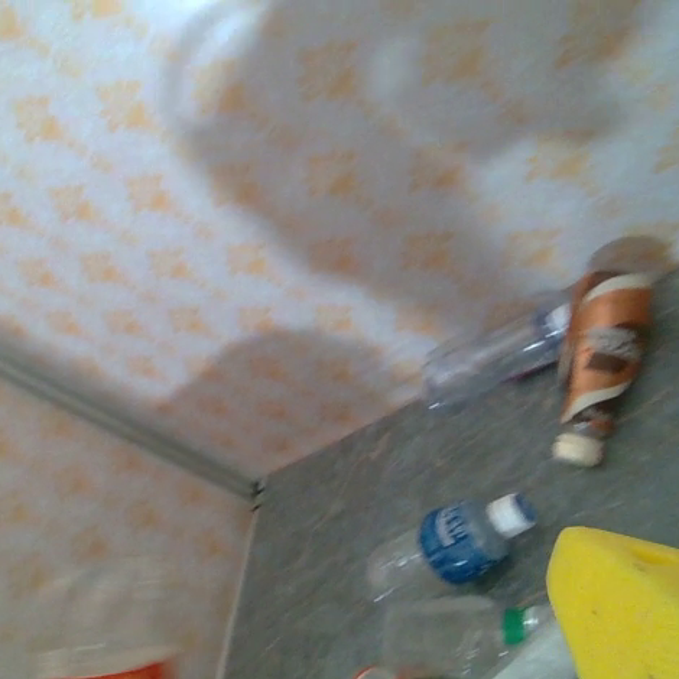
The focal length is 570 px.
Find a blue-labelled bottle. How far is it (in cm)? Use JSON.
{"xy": [457, 545], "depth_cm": 47.2}
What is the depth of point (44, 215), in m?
0.629
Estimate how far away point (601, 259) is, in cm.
51.6
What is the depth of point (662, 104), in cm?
40.9
